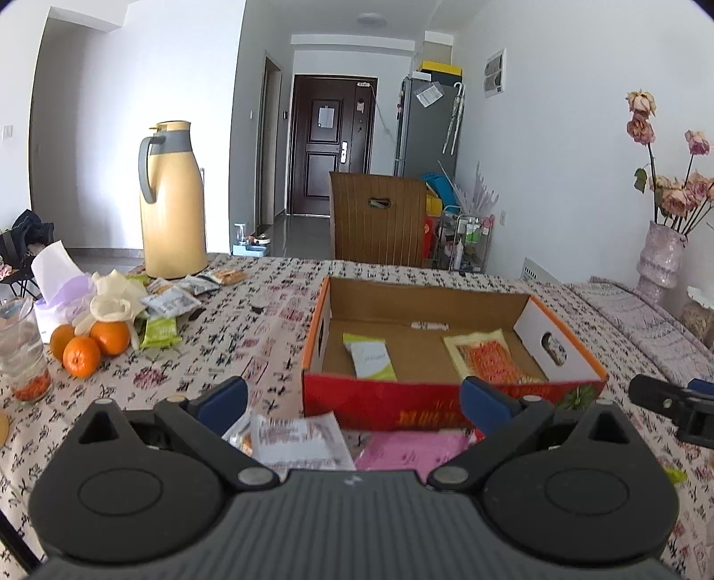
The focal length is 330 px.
Calculate the distance from the tall yellow thermos jug near x=172, y=201 to the green-and-white packet near x=369, y=357.
Answer: 0.458 m
How far off is the tall yellow thermos jug near x=172, y=201 from whoever took this picture?
Answer: 0.535 m
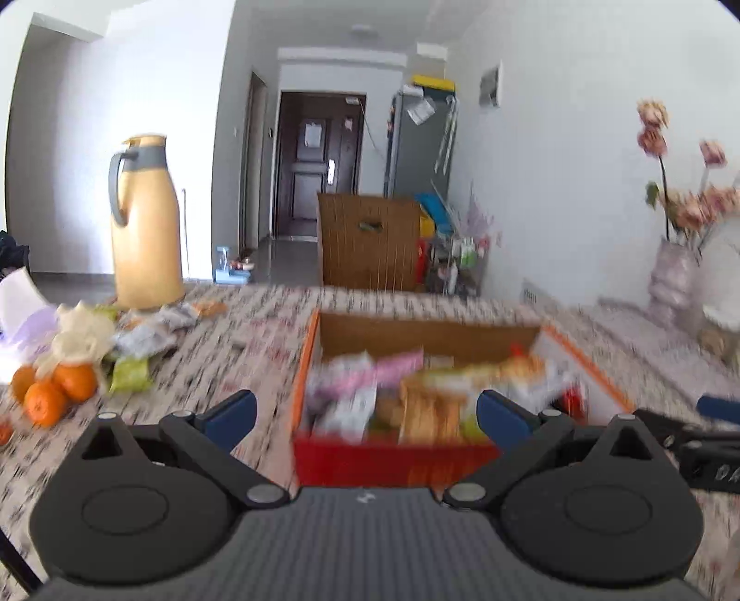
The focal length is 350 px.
Calculate the distance from pixel x=537, y=39 to the box near x=393, y=457.
Answer: 2.045 m
How far off is pixel x=430, y=130 from whoever took this picture?
Answer: 2.732 m
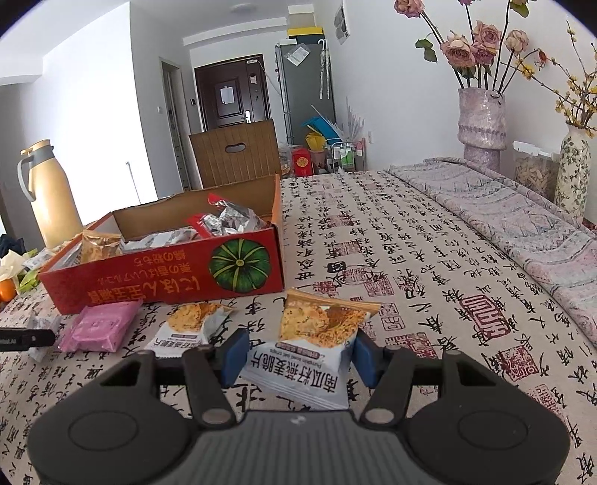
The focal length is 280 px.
Calculate the distance from the folded patterned cloth near x=522, y=224 to pixel x=456, y=334.
Answer: 0.286 m
How far off is the folded patterned cloth near x=522, y=224 from whoever took this picture?
Answer: 0.324 m
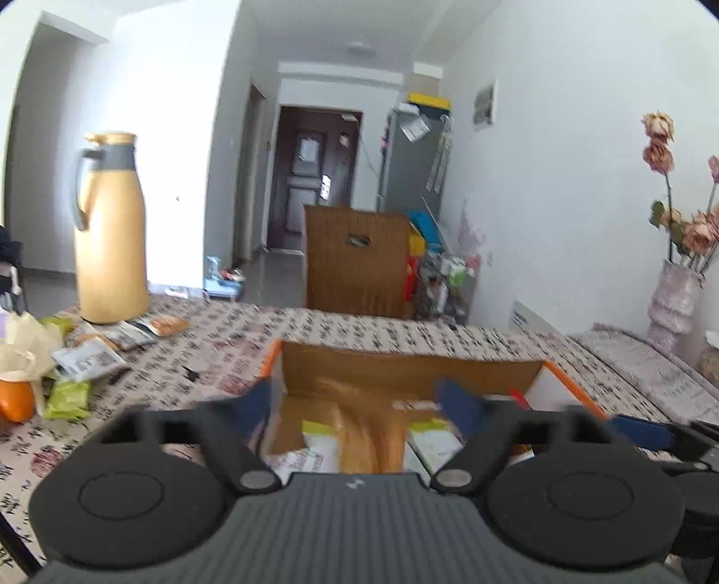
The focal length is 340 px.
Calculate the distance from the blurred yellow-orange packet near x=368, y=431 to the yellow thermos jug near x=110, y=228.
Answer: 0.463 m
How far off is the yellow thermos jug near x=110, y=228 from whoever took this picture?
Answer: 0.405 m
